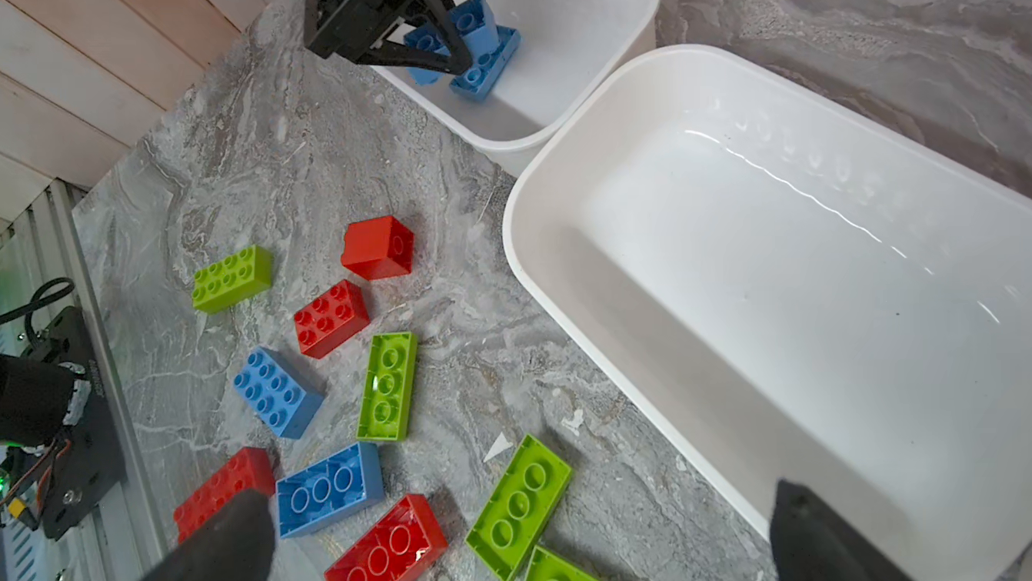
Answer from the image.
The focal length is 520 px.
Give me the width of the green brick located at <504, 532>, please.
3.5 cm
